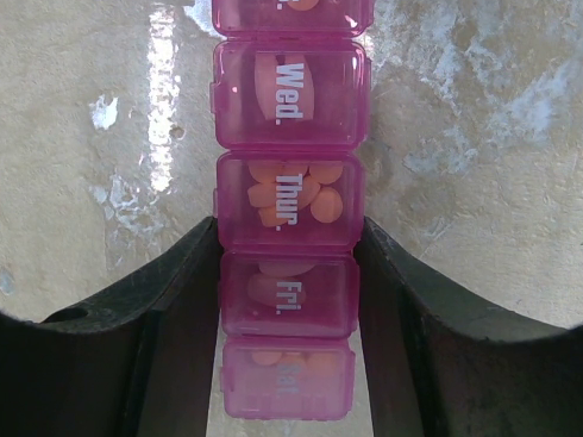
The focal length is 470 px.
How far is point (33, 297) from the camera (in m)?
0.159
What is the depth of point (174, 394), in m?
0.082
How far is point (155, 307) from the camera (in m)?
0.078
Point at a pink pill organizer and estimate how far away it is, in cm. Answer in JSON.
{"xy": [275, 378], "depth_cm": 13.9}
